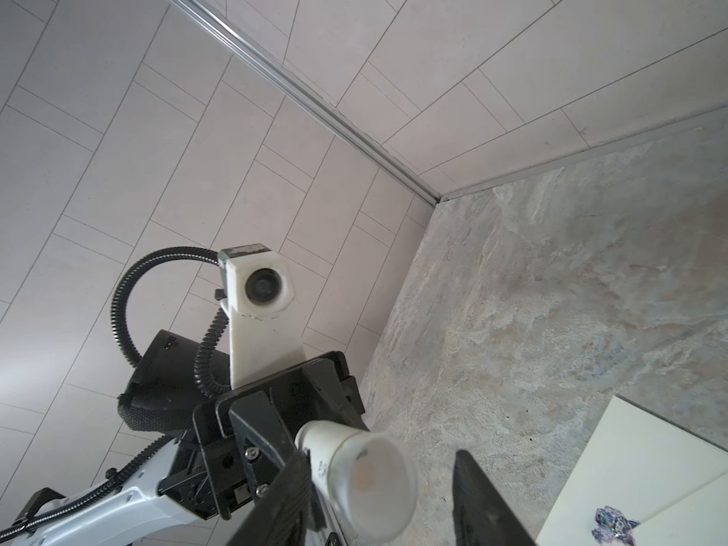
The approach-axis offset between the TCP and the white envelope at column 695, row 495 is 8.6 cm.
Compared with the fingertips, the white envelope at column 695, row 495 sits off to the side by 25.9 cm right.
To line the gripper up with the white envelope at column 695, row 495 in its own frame, it must move 15.5 cm down.
